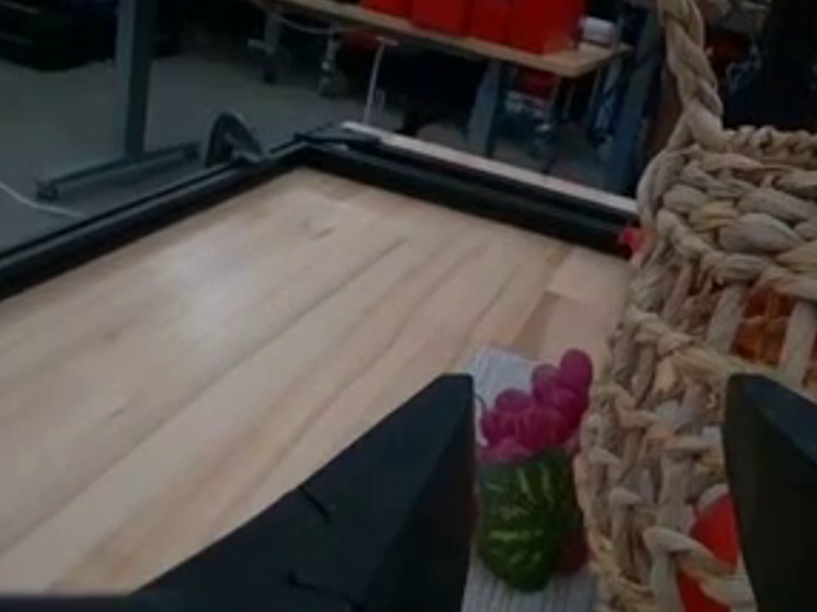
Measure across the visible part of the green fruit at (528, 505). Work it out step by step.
True span ≈ 5.1 cm
Edge pixels: (528, 459), (528, 590)
Apparent span = 590 − 459 = 131 px
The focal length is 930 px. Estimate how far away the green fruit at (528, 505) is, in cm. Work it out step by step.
Depth = focal length × true span ÷ apparent span = 930 × 5.1 ÷ 131 = 36.2 cm
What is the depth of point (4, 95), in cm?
359.3
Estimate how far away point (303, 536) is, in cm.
6.5
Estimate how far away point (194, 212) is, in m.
0.66
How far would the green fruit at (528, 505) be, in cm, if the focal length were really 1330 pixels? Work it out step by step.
Depth = focal length × true span ÷ apparent span = 1330 × 5.1 ÷ 131 = 51.8 cm
